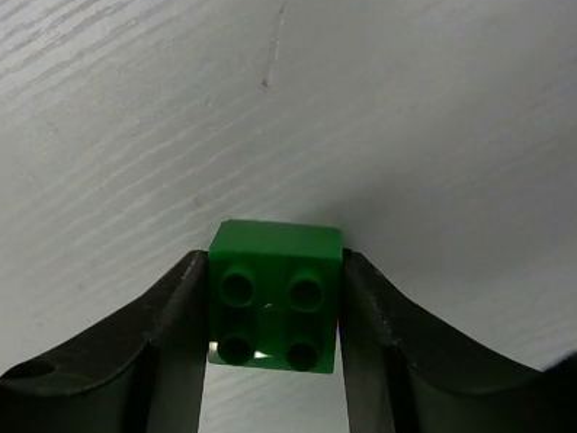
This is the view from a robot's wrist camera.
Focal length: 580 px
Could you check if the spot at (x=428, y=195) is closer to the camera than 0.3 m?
Yes

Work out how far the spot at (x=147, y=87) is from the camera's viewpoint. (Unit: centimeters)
14.1 cm

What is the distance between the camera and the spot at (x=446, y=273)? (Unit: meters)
0.150 m

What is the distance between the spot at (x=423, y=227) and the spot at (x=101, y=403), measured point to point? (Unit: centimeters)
10.4 cm

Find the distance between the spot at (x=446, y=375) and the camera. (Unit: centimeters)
7.2 cm

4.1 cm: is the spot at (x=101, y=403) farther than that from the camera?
Yes

